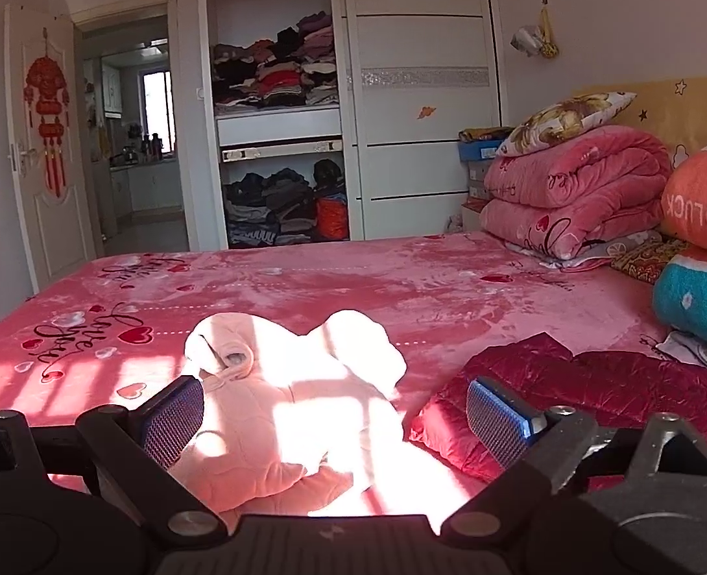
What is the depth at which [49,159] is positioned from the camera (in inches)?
92.81

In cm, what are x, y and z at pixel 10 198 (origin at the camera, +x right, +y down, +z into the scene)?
(-180.7, -46.5, 205.2)

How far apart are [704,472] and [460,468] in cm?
41.9

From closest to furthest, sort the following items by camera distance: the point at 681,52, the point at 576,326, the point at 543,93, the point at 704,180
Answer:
the point at 704,180
the point at 576,326
the point at 681,52
the point at 543,93

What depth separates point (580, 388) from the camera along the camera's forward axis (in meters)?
0.50

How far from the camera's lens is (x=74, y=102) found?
2591 millimetres

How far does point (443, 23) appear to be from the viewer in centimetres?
223.7

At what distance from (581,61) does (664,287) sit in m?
1.33

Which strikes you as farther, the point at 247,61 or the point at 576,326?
the point at 247,61

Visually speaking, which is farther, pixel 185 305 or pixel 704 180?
pixel 185 305

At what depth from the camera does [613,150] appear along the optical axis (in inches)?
43.25

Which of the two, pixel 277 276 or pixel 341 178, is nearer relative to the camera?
pixel 277 276

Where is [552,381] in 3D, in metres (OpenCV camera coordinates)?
(0.237, 0.112, 0.533)

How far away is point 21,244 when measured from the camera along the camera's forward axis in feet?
7.07

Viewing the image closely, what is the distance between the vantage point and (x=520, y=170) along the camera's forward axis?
4.401ft

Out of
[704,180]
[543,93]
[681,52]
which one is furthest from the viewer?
[543,93]

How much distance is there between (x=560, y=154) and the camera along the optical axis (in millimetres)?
1120

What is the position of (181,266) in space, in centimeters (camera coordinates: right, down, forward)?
(-51.6, -6.3, 138.9)

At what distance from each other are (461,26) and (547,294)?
1899 millimetres

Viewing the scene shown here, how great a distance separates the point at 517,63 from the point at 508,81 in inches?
5.78

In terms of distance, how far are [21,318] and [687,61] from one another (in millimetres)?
1929

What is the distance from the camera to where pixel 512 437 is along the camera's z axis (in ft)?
0.33

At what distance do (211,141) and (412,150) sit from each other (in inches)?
41.05
